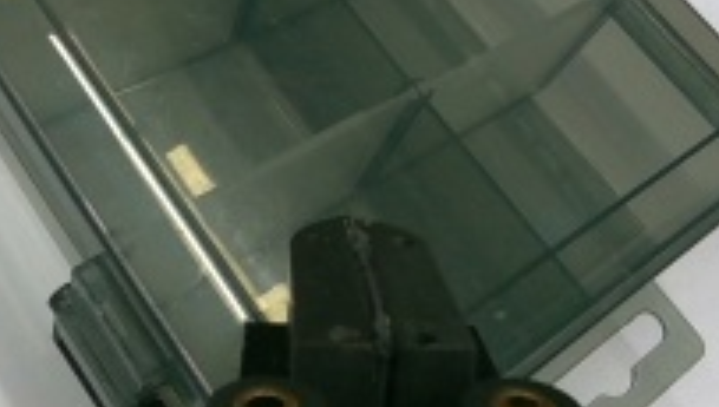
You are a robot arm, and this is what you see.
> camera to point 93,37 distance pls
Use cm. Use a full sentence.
From where the picture was taken, point 93,37 is about 14.8 centimetres away.
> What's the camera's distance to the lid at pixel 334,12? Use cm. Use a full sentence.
The lid at pixel 334,12 sits 15.2 centimetres from the camera.
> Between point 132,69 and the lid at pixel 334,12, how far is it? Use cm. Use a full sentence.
The estimated distance from point 132,69 to the lid at pixel 334,12 is 4.8 centimetres.
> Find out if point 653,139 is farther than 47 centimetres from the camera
No
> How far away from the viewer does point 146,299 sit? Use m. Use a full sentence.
In this image, the depth of point 146,299 is roughly 0.109 metres.
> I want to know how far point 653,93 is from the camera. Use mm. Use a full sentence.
From the lens, point 653,93 is about 185 millimetres away.
